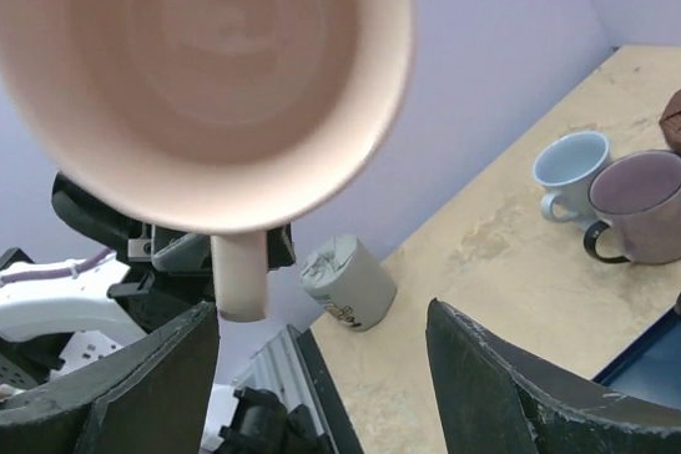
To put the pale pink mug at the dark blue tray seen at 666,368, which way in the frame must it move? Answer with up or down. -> Down
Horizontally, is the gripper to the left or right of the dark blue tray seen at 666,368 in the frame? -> Left
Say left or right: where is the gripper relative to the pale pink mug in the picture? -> Right
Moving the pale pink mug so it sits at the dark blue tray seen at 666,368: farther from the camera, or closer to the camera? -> Farther
